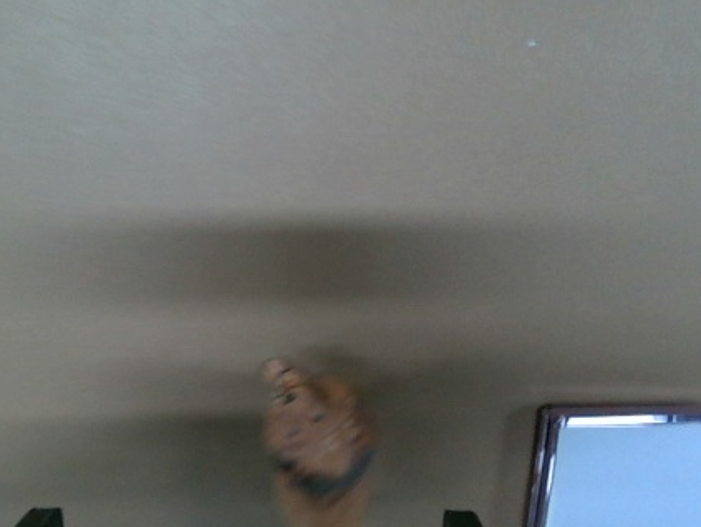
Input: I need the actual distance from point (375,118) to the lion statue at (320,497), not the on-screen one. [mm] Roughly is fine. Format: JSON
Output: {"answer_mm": 131}
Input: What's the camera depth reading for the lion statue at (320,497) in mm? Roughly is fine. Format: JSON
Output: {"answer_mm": 193}
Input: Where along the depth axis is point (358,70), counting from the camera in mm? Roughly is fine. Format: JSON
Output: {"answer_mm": 229}
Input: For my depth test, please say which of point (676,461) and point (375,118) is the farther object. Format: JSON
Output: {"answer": "point (676,461)"}
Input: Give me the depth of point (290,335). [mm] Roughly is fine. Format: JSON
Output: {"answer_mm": 244}
